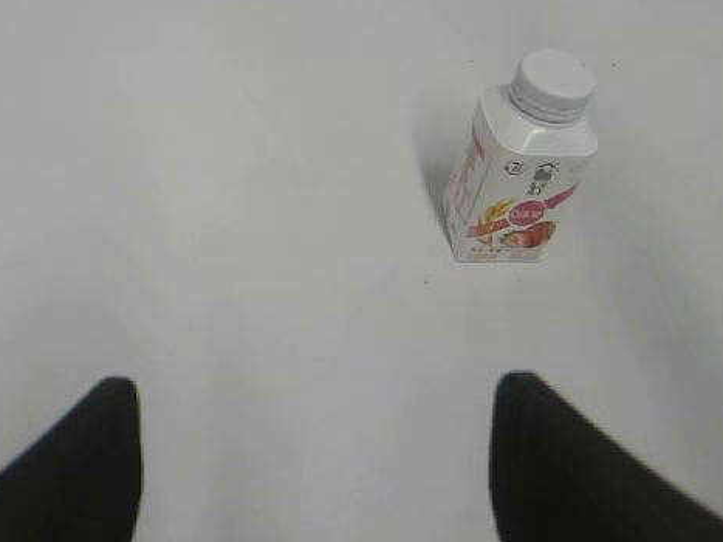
From this photo, how wide is the bottle at pixel (x=520, y=177), in centimeters? Roughly is fine. Format: JSON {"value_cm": 6}
the depth at the bottle at pixel (x=520, y=177), in centimeters? Roughly is fine. Format: JSON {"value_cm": 37}
Give an estimate of the overall length of the bottle at pixel (x=520, y=177). Give it in centimeters. Roughly is fine. Format: JSON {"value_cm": 12}
